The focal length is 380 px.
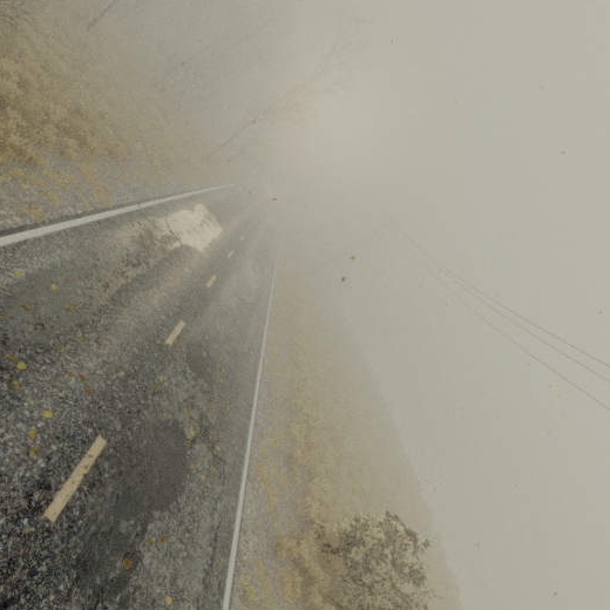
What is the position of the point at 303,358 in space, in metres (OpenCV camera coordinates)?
(-0.14, 2.83, 19.82)

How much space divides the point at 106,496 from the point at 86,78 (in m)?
16.7

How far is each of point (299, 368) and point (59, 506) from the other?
1497cm

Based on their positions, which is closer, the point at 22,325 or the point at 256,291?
the point at 22,325

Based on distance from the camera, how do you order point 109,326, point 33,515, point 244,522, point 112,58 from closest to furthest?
point 33,515 < point 109,326 < point 244,522 < point 112,58

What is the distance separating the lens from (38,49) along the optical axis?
510 inches

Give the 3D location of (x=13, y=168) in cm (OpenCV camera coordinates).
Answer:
(-642, -300, 809)

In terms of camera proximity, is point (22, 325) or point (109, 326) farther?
point (109, 326)

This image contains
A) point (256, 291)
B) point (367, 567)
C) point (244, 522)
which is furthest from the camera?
point (256, 291)

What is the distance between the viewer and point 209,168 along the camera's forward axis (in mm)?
28967

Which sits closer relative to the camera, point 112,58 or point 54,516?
point 54,516

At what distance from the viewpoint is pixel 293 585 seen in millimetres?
8778

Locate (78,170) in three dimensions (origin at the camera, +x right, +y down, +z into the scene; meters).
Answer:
(-6.73, -3.97, 10.93)

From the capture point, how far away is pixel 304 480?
1277cm

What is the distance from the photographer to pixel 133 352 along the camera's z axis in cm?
802

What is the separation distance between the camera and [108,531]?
17.4ft

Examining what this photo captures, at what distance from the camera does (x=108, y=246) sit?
9649 mm

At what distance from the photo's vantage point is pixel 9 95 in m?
9.18

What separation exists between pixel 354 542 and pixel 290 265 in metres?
29.8

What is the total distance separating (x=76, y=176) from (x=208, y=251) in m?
6.37

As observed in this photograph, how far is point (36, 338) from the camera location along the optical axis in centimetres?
609

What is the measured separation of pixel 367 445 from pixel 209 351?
48.1 ft
